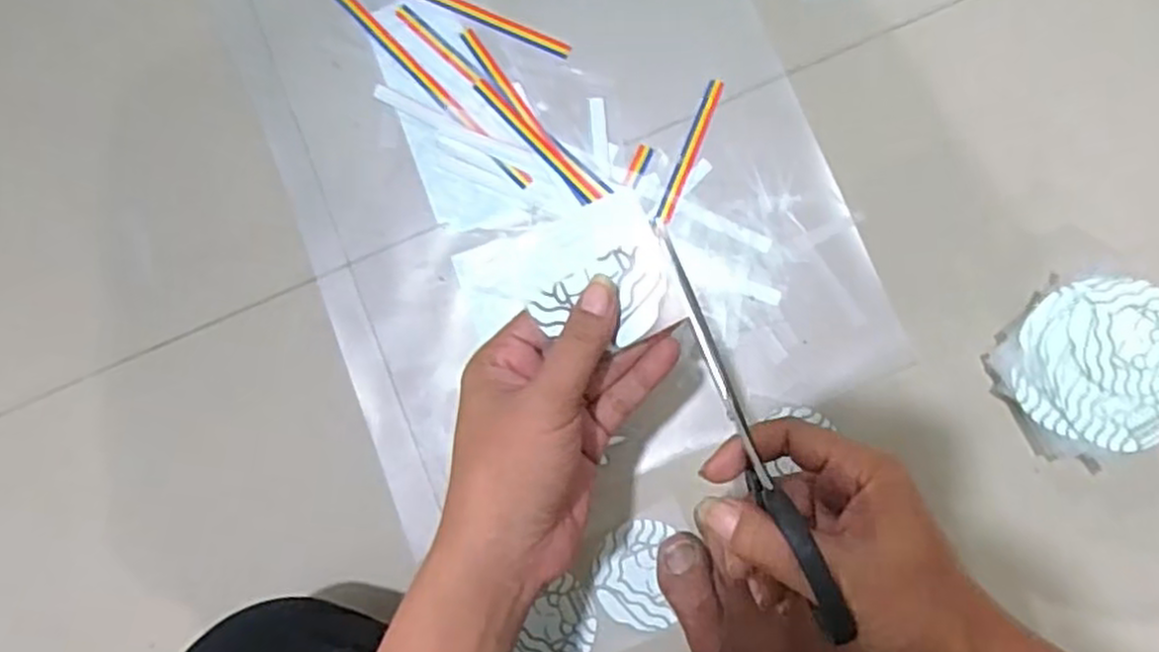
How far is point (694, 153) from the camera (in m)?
0.514
